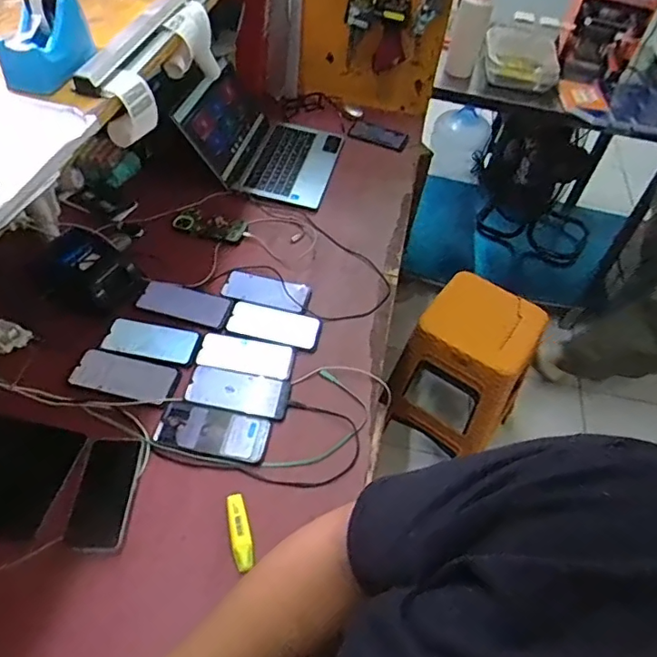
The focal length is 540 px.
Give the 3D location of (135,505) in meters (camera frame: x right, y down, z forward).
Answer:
(-0.267, 0.244, 0.742)

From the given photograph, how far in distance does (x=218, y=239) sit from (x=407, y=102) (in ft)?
2.554

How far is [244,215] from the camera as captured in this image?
46.07 inches

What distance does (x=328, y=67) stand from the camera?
1577 millimetres

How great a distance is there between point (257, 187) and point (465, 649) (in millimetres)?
1146

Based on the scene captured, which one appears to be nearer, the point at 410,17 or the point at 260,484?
the point at 260,484

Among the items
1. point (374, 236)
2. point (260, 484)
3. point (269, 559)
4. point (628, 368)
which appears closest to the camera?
point (269, 559)

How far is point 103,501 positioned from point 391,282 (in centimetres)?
66.7

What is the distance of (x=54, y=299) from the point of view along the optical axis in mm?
952

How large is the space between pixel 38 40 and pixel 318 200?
684mm

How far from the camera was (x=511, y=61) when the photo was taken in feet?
5.357

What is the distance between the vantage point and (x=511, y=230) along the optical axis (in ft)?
7.196

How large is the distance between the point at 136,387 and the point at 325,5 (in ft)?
3.798

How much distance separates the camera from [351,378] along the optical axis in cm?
93.0

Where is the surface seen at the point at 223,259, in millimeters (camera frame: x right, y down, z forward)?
(-221, -144, 1130)

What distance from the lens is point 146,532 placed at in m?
0.721

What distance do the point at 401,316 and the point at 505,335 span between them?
0.649m

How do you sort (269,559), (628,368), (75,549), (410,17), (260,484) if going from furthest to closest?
(628,368) → (410,17) → (260,484) → (75,549) → (269,559)

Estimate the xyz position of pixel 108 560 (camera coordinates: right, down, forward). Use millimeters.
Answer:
(-285, 300, 693)

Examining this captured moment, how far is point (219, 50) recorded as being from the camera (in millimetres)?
1345

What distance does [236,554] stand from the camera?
0.715 meters

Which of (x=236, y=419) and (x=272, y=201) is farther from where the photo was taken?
(x=272, y=201)
